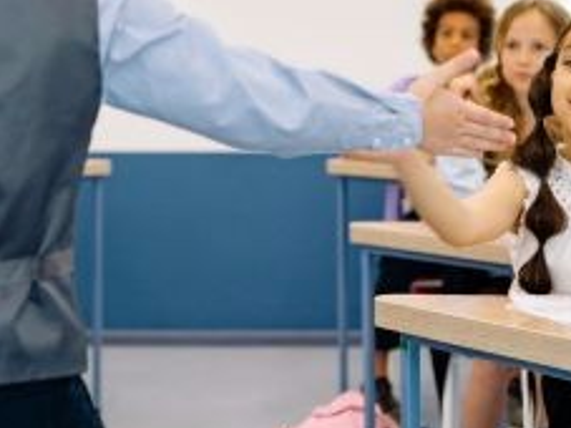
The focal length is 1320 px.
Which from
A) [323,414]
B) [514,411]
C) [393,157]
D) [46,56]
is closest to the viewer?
[46,56]

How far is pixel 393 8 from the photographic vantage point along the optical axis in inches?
197

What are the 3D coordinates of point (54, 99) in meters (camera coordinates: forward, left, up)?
(1.11, 0.20, 0.10)

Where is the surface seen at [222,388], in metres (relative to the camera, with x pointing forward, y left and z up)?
(4.38, 0.21, -0.57)

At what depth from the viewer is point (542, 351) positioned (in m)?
1.52

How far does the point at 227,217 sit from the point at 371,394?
2299 mm

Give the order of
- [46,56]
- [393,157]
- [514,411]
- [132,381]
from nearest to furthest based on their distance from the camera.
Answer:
[46,56] < [393,157] < [514,411] < [132,381]

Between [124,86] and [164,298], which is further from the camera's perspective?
[164,298]

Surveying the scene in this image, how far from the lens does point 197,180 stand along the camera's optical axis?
508cm

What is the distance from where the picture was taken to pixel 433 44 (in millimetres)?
4228

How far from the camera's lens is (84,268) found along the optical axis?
5115 mm

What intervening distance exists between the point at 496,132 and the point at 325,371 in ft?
10.9

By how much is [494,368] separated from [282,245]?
232 cm

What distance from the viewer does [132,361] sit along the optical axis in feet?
15.9

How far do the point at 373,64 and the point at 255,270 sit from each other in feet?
3.00

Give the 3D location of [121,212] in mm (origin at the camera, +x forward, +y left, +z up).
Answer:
(5087, 631, 6)

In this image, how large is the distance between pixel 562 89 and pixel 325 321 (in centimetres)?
322

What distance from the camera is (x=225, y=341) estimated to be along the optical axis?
16.8ft

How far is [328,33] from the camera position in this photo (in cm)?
501

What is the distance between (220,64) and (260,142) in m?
0.08

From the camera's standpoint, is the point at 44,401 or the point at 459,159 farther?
the point at 459,159

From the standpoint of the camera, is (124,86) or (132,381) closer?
(124,86)

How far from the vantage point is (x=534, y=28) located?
10.6ft
